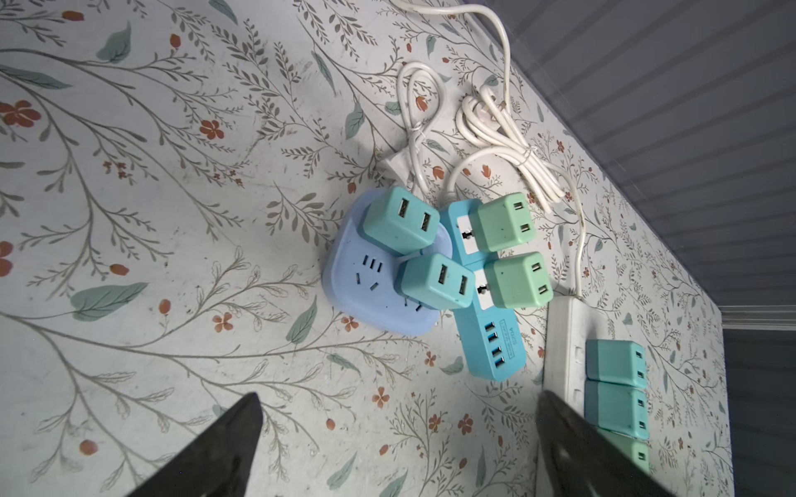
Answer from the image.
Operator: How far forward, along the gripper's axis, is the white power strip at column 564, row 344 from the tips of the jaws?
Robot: 171 mm
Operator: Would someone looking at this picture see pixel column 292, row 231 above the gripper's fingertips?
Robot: yes
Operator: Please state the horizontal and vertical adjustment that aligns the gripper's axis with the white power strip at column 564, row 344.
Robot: right 189 mm / down 142 mm
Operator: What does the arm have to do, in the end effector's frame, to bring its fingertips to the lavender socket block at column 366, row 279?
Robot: left 21 mm / down 23 mm / forward 113 mm
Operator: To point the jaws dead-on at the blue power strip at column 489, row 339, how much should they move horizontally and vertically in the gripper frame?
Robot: right 87 mm / down 98 mm
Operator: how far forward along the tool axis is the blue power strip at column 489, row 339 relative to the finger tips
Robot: 133 mm
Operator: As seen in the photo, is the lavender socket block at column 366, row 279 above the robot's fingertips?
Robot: yes
